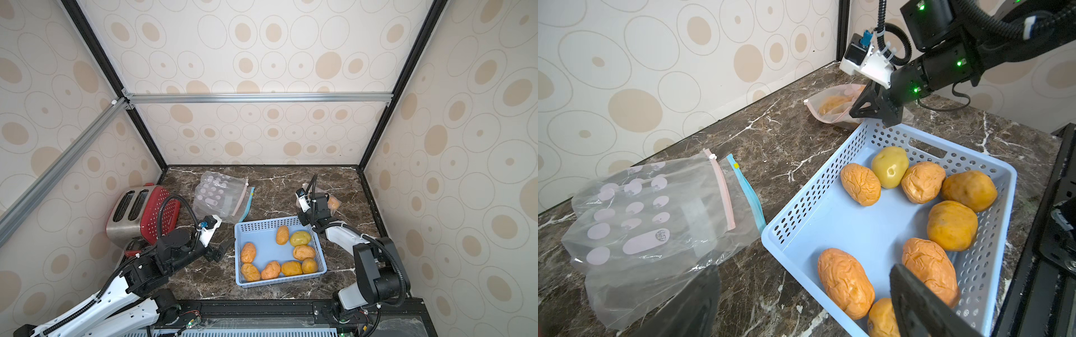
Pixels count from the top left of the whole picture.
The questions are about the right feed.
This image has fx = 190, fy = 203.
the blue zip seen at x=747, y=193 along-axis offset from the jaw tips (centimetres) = 27.8
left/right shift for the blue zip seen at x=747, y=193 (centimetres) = left: 12.3
